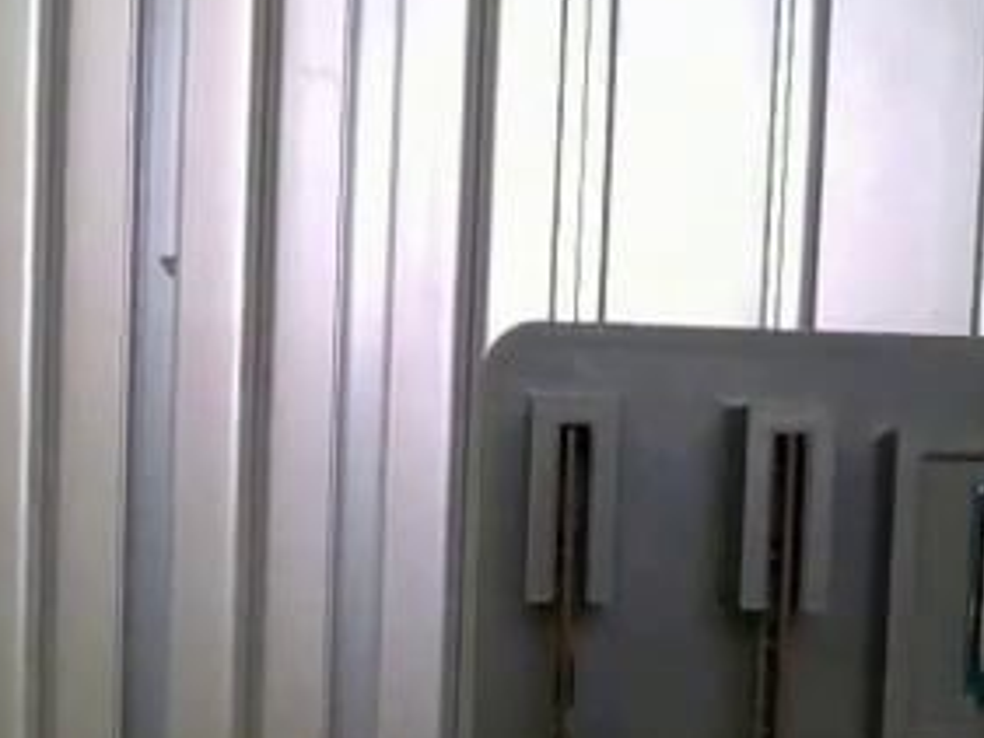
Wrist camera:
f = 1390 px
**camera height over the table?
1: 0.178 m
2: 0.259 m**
2

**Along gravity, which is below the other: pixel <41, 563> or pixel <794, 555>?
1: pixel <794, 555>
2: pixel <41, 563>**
2

